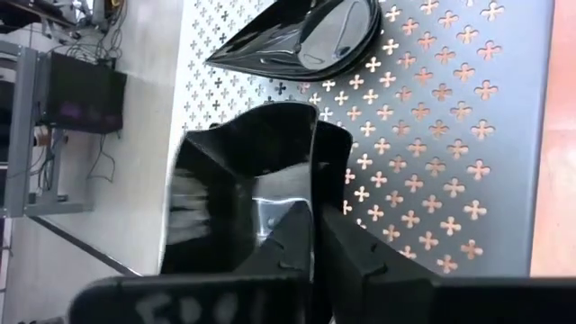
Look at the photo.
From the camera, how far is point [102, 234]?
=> Looks like 2.32 m.
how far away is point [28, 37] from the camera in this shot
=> Maybe 3.12 m.
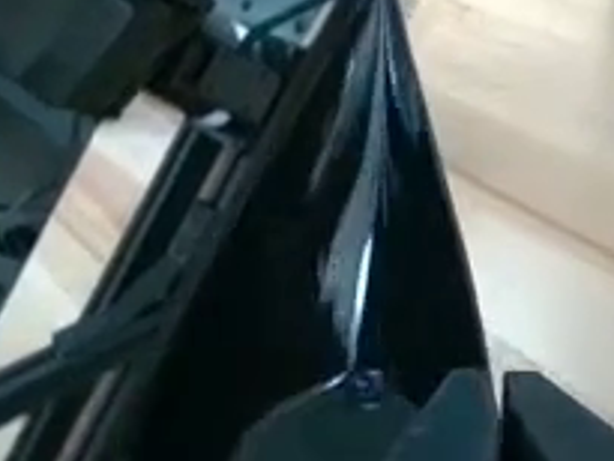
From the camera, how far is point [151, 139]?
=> Looks like 0.64 m.
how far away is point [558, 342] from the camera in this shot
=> Maybe 0.39 m.
